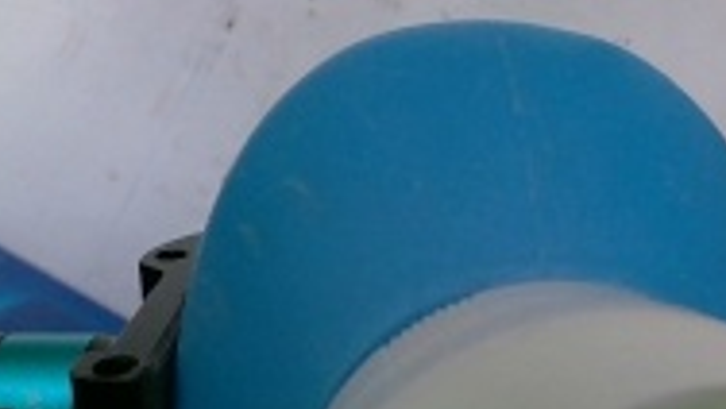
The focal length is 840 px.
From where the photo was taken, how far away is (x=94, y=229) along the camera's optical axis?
0.420 m

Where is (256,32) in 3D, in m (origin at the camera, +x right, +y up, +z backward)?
(-0.051, 0.083, -0.417)

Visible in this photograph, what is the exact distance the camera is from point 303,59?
41.6 centimetres

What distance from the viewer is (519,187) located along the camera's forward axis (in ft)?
0.275

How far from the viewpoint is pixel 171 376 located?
92 millimetres

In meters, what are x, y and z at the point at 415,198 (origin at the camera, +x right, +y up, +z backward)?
(0.005, 0.000, -0.084)

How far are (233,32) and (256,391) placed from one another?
0.354m

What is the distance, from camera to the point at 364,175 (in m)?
0.086

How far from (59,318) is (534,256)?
1.075 feet

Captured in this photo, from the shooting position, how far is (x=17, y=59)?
42.0 cm

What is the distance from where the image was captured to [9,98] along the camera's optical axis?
1.381ft

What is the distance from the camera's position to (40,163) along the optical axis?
421 mm

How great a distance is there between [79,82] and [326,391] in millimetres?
376

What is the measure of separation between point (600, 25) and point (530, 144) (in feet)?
1.144

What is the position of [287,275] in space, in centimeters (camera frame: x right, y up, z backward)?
(-0.7, -0.7, -8.4)

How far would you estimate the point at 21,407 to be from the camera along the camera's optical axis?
0.089 meters

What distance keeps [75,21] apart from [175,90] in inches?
2.31

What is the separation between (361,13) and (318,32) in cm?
2.3
